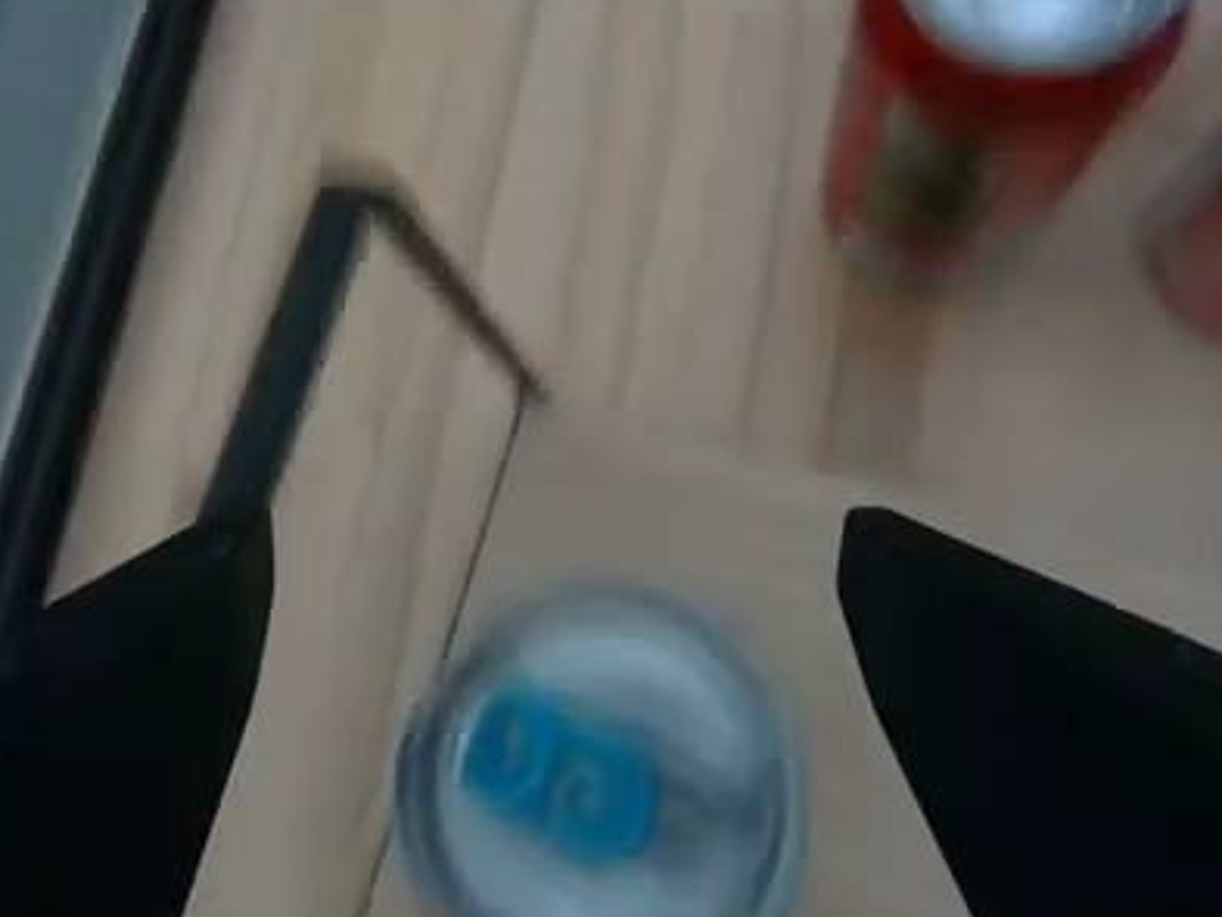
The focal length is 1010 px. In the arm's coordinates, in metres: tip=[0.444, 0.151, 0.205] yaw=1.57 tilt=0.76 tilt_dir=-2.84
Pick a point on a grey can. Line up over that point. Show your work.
Grey can: at (598, 775)
Where the gripper would land: (605, 593)
Gap right in the picture ≈ -0.002 m
Gap up in the picture ≈ -0.022 m
Picture right, in the arm's axes = (cos(yaw), sin(yaw)) = (cos(1.57), sin(1.57)) = (0.001, 1.000)
Picture up, in the arm's axes = (-sin(yaw), cos(yaw)) = (-1.000, 0.001)
Move = gap right * picture right + gap up * picture up = -0.002 * (0.001, 1.000) + (-0.022) * (-1.000, 0.001) = (0.022, -0.002) m
Target = tip + move = (0.444, 0.151) + (0.022, -0.002) = (0.466, 0.149) m
Distance to move = sqrt(0.022^2 + (-0.002)^2) = 0.022 m
Lined up before moving (within 0.02 m)? 0.022 >= 0.02, so no
